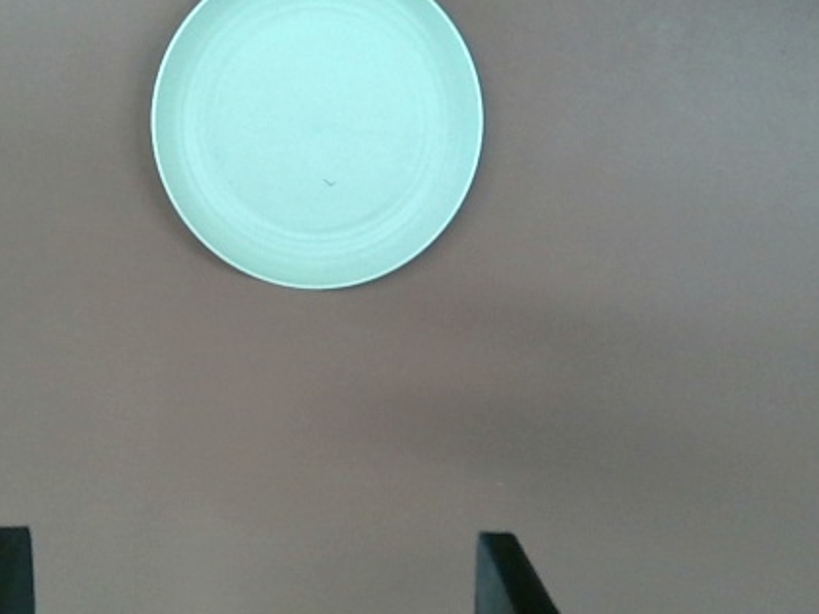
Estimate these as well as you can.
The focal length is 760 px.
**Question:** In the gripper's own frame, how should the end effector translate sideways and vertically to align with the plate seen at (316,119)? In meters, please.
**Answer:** Right by 0.018 m, then up by 0.124 m

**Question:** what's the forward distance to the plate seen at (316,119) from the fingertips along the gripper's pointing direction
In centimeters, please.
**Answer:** 37.7 cm

